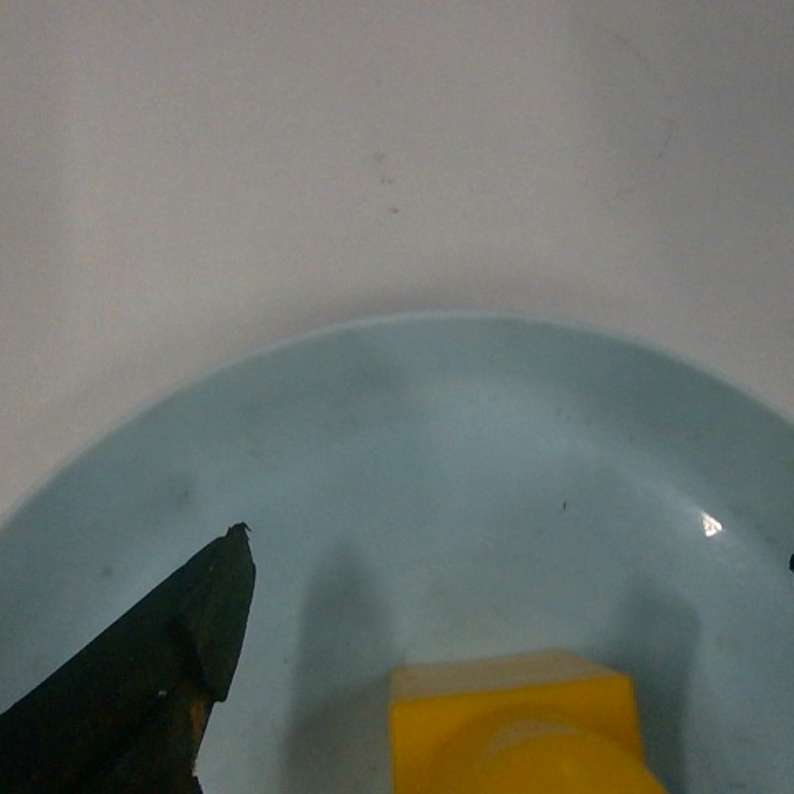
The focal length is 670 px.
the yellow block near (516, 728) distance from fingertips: 1 in
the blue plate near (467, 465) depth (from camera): 5 in
